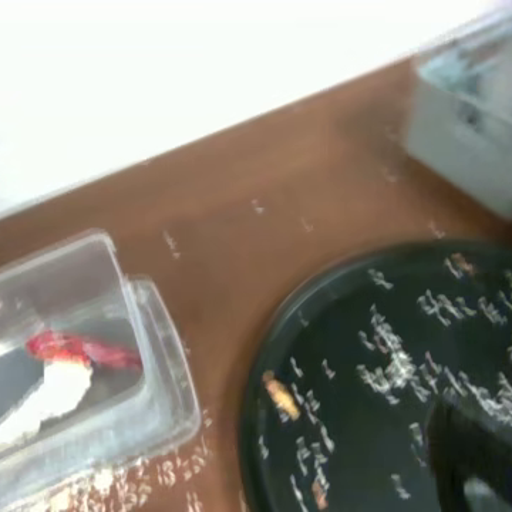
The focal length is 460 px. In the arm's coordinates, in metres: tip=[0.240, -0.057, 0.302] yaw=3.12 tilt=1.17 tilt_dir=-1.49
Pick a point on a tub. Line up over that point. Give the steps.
Tub: at (148, 357)
Spot straight below the gripper: below the picture
Error right in the picture ≈ -0.094 m
Error up in the picture ≈ 0.132 m
Picture right, in the arm's axes = (cos(yaw), sin(yaw)) = (cos(3.12), sin(3.12)) = (-1.000, 0.022)
Picture up, in the arm's axes = (-sin(yaw), cos(yaw)) = (-0.022, -1.000)
Move = error right × picture right + error up × picture up = -0.094 × (-1.000, 0.022) + 0.132 × (-0.022, -1.000) = (0.091, -0.134) m
Goal = tip + move = (0.240, -0.057) + (0.091, -0.134) = (0.331, -0.191) m
Length of the move = √(0.091² + (-0.134)²) = 0.162 m
Lined up before moving (within 0.02 m)? 0.162 ≥ 0.02, so no
